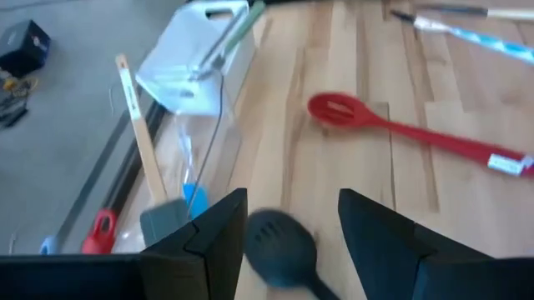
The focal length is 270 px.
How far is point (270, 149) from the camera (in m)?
0.378
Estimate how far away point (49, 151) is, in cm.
185.3
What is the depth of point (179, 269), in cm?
4.7
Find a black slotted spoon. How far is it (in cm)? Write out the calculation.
Location: (280, 250)
Opposite edges: (258, 272), (315, 247)
Apparent size = √((315 − 258)² + (272 − 247)²) = 62 px
Real size ≈ 6.4 cm
Distance = focal length × real size ÷ apparent size = 270 × 6.4 ÷ 62 = 27.9 cm
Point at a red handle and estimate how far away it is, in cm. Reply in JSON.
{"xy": [503, 159], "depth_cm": 28.2}
